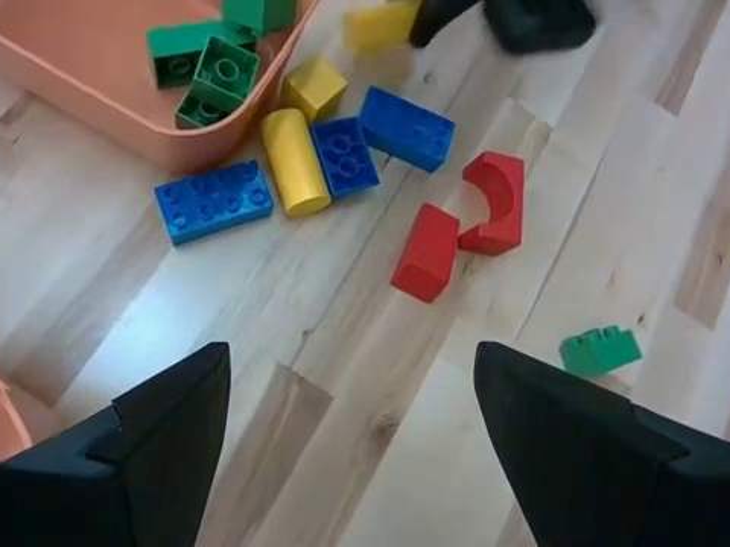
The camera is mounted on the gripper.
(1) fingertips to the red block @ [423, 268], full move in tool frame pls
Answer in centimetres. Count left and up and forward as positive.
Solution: -5.9, -4.1, 18.8
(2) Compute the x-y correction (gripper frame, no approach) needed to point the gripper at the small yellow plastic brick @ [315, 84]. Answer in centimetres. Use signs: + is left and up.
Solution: 0.7, 6.4
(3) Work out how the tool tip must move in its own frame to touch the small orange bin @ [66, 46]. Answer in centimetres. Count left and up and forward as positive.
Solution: 16.6, 8.8, 24.6
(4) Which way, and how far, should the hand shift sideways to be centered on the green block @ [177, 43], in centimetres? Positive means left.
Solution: 9.0
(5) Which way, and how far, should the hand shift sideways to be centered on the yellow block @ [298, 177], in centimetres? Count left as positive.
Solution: 1.7
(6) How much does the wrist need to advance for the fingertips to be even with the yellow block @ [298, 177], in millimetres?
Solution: 201
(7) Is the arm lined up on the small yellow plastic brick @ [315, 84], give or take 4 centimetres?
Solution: no
